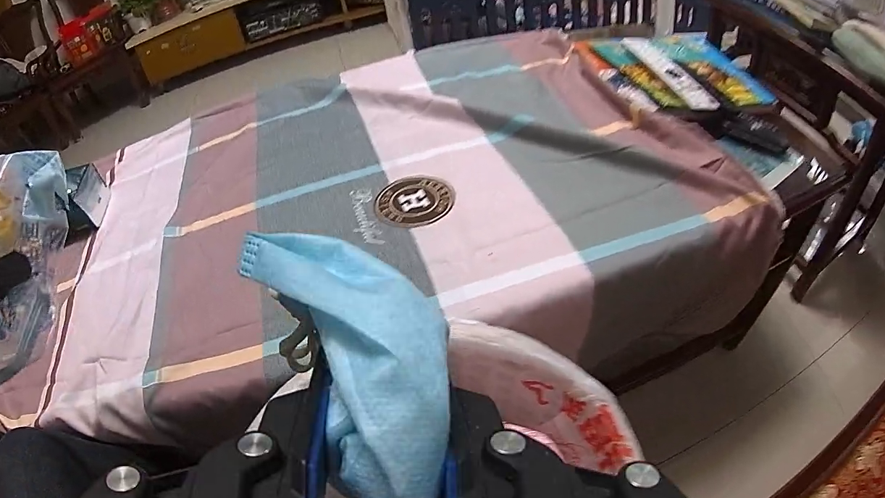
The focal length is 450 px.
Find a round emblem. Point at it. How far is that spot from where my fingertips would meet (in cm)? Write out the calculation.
Where the fingertips would meet: at (387, 369), depth: about 12.9 cm
Round emblem: at (411, 203), depth: about 46.0 cm
Forward = object depth - fingertip depth = 46.0 - 12.9 = 33.1 cm
Right of the fingertips: about 2.7 cm
Down from the fingertips: about -8.1 cm
Total distance = sqrt(forward^2 + right^2 + down^2) = sqrt(33.1^2 + 2.7^2 + (-8.1)^2) = 34.2 cm
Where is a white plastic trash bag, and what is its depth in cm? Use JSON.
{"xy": [540, 389], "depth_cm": 30.9}
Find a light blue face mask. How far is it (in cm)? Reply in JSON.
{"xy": [383, 337], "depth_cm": 9.3}
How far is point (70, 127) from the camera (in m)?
2.200
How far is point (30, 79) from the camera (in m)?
1.929
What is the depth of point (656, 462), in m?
0.586
